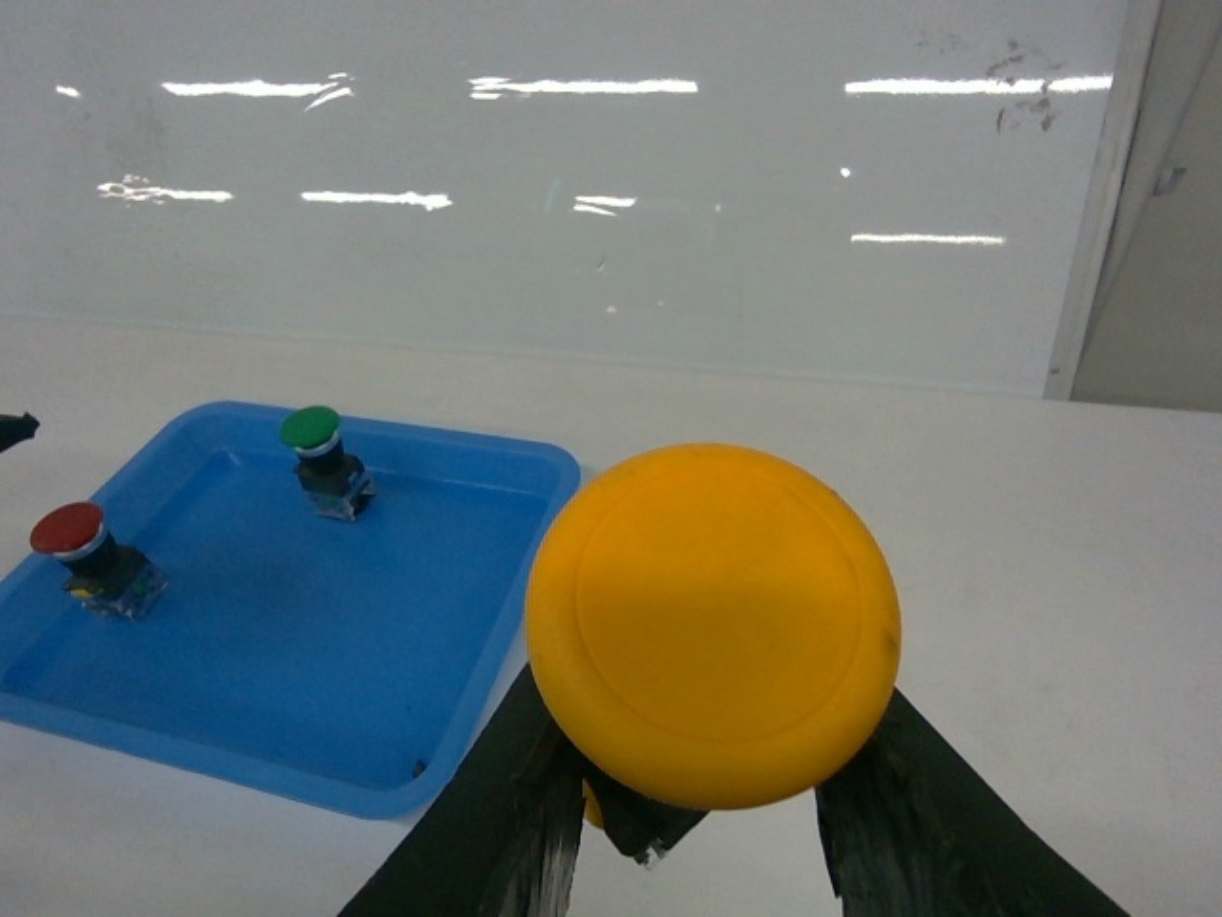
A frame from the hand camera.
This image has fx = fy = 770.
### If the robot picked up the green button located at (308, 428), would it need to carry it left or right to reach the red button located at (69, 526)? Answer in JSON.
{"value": "left"}

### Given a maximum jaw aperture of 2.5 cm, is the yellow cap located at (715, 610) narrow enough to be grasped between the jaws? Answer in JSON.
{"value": false}

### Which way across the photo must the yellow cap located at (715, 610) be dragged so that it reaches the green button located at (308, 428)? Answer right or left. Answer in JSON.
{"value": "left"}

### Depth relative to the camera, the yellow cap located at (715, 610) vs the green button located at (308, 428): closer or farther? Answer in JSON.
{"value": "closer"}

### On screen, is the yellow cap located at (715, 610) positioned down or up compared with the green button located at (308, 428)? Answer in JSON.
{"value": "down"}

